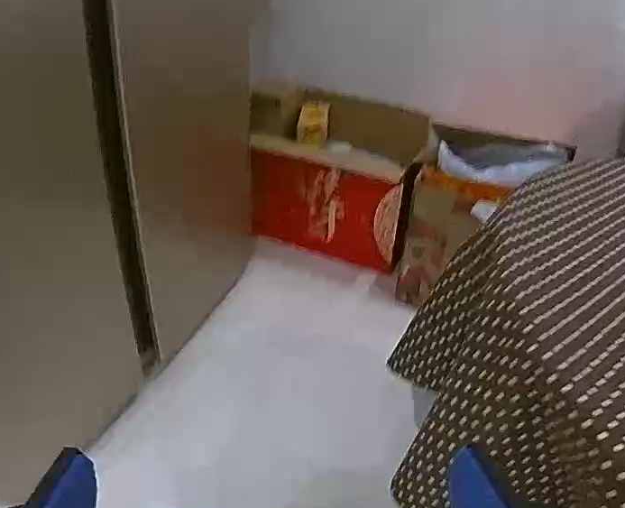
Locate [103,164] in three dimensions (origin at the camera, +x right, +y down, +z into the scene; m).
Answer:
(-0.330, -0.147, 0.839)

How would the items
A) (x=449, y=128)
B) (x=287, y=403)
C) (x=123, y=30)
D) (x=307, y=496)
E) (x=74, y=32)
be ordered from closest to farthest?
1. (x=74, y=32)
2. (x=123, y=30)
3. (x=307, y=496)
4. (x=287, y=403)
5. (x=449, y=128)

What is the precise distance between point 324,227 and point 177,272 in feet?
1.633

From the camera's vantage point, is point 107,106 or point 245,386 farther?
point 245,386

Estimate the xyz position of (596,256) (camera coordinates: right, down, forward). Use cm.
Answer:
(22.5, -0.2, 40.1)

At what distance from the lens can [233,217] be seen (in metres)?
1.315

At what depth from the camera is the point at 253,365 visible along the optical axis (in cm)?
121.7

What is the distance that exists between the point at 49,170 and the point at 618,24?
124.2 centimetres

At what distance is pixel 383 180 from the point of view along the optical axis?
1340 mm

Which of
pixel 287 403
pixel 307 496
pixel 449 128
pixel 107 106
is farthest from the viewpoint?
pixel 449 128

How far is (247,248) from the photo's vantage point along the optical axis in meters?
1.443

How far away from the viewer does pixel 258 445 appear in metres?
1.042

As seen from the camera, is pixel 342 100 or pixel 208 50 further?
pixel 342 100

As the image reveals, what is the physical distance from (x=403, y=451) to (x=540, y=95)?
91.3 centimetres

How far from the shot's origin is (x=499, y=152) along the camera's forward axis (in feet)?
4.024

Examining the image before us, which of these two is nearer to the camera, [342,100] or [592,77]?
[592,77]

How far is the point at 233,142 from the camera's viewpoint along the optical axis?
1205 mm

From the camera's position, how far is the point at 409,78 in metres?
1.416

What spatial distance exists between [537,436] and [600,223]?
22.7cm

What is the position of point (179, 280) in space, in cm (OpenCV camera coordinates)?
(-27.6, 5.2, 114.2)

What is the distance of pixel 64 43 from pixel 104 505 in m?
0.784

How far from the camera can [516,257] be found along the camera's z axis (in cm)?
38.8

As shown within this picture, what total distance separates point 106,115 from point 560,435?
803 millimetres
